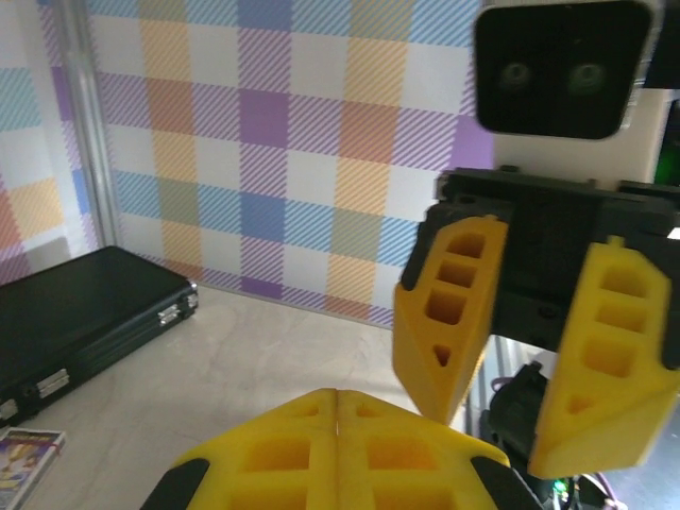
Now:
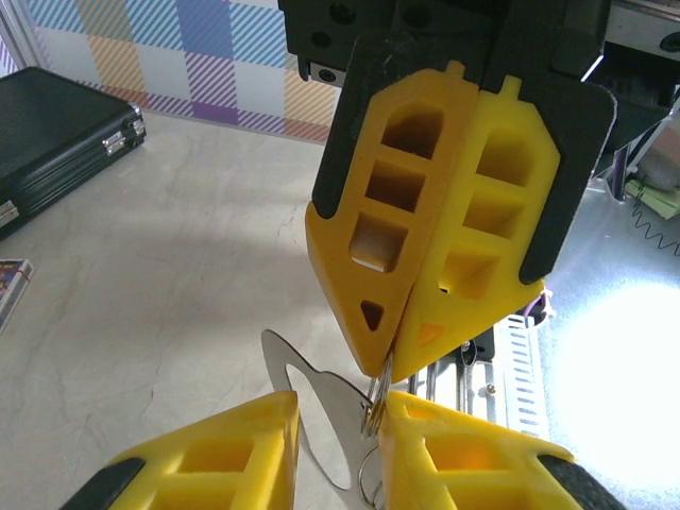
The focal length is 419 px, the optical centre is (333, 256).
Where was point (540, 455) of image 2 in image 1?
on the gripper
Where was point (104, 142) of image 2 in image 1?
[160, 314]
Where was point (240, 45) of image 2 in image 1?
[291, 232]
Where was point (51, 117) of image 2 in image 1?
[118, 290]
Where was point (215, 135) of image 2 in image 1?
[260, 309]
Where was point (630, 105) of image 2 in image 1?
moved
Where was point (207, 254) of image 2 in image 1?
hidden
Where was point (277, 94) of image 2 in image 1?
[321, 273]
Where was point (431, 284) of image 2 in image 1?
moved
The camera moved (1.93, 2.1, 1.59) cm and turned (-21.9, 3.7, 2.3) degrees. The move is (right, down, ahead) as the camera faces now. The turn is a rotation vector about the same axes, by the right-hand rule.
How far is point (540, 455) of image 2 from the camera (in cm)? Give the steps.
In image 1: it moves with the camera, so can't triangulate
Estimated depth ≈ 6.4 cm
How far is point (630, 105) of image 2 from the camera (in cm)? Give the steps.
In image 1: it moved, so can't triangulate
Estimated depth ≈ 10.4 cm
